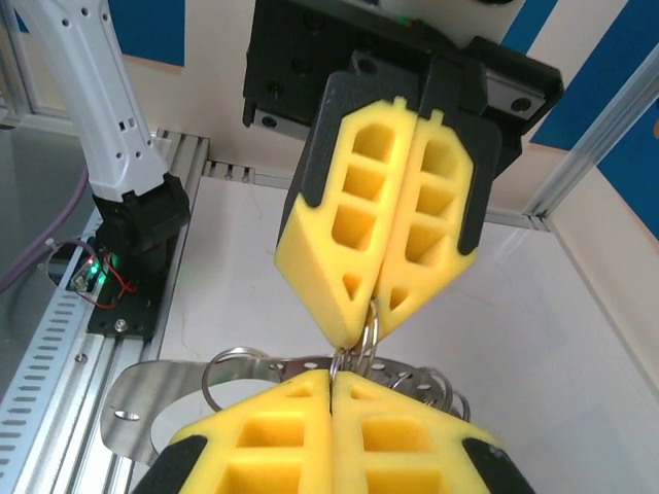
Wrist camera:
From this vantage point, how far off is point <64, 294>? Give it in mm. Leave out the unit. 468
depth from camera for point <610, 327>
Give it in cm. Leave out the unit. 68.0
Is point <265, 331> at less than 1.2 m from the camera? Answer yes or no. Yes.
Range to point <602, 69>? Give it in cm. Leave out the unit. 68.5
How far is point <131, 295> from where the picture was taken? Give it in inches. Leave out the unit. 18.8
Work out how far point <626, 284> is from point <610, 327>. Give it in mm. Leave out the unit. 89
